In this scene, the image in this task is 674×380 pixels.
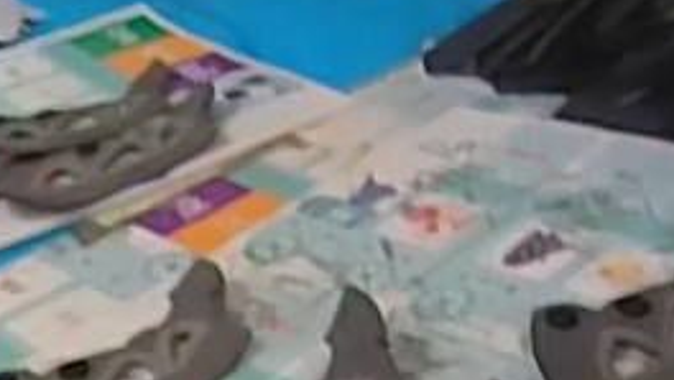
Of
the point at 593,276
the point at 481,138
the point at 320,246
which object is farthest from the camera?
the point at 481,138

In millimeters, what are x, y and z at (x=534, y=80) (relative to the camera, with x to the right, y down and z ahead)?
(161, -90, 1156)

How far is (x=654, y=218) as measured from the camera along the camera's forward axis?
37.31 inches

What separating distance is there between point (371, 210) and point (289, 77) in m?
0.27

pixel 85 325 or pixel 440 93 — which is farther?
pixel 440 93

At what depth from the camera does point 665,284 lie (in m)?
0.85

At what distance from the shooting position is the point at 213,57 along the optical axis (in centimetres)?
138.8

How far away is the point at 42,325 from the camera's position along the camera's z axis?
932 mm

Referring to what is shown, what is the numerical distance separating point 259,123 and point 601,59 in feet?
0.94

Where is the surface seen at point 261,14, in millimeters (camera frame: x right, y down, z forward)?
(-79, -184, 1492)

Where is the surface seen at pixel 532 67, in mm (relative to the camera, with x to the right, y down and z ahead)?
(159, -100, 1156)

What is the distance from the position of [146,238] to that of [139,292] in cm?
8.5

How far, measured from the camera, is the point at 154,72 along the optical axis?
132.6cm

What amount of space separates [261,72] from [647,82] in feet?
1.20

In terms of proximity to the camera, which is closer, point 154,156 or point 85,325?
point 85,325

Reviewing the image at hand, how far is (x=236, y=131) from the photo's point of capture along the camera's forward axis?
3.859 ft

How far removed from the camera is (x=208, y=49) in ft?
4.58

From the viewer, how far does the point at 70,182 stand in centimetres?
112.0

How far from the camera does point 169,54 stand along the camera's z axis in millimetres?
1405

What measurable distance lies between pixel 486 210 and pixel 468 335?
168mm

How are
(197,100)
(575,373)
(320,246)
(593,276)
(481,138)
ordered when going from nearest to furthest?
(575,373) → (593,276) → (320,246) → (481,138) → (197,100)

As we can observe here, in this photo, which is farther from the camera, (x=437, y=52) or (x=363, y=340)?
(x=437, y=52)

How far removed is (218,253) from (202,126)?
210mm
